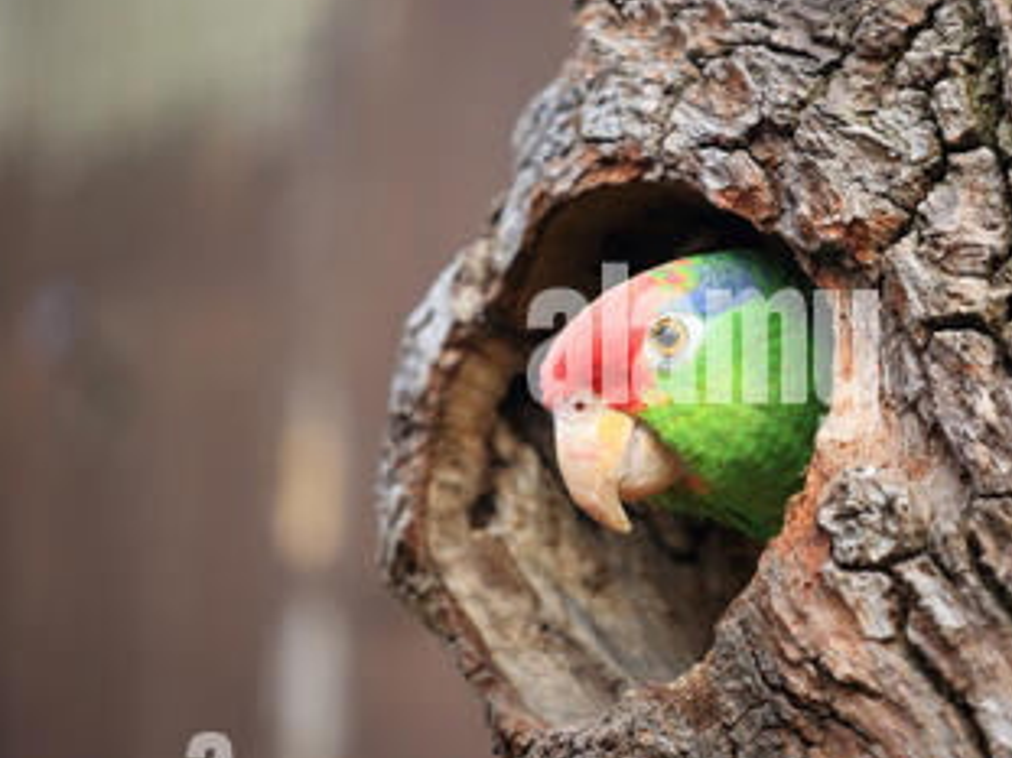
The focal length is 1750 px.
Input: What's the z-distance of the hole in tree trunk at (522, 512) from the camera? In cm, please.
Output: 33.5 centimeters.
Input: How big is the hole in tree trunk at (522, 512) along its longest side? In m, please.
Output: 0.100 meters.
